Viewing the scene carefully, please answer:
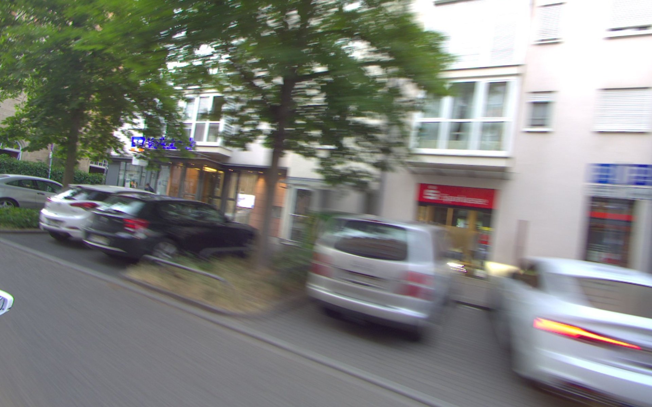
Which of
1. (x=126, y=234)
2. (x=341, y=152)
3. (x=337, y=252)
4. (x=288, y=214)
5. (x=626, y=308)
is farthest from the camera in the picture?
(x=288, y=214)

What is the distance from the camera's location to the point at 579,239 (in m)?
9.91

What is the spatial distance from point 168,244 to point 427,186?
28.7 feet

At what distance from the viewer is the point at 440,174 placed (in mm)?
11809

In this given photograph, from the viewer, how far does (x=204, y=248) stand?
7762 mm

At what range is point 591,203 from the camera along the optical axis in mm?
9883

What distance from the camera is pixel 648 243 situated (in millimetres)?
9138

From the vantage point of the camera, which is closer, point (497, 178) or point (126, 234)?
point (126, 234)

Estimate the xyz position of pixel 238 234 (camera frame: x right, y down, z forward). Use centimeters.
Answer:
(-228, 56, 864)

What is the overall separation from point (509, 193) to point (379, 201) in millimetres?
4323

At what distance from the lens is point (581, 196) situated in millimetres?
9958

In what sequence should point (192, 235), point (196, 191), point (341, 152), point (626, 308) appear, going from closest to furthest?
point (626, 308), point (192, 235), point (341, 152), point (196, 191)

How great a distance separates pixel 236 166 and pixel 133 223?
30.2 ft

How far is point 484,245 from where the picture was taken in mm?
11300

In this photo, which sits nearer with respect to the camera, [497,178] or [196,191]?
[497,178]

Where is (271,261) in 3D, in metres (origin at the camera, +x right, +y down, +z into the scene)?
(-1.18, 0.98, 7.01)

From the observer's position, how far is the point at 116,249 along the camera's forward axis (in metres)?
6.21

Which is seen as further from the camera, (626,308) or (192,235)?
(192,235)

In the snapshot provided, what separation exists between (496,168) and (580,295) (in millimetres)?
7921

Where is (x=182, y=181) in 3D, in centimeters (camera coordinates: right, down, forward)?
(-719, -147, 1667)

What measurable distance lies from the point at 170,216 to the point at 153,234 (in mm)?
1880

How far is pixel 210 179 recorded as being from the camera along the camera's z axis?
19382 mm

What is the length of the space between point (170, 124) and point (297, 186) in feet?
16.6
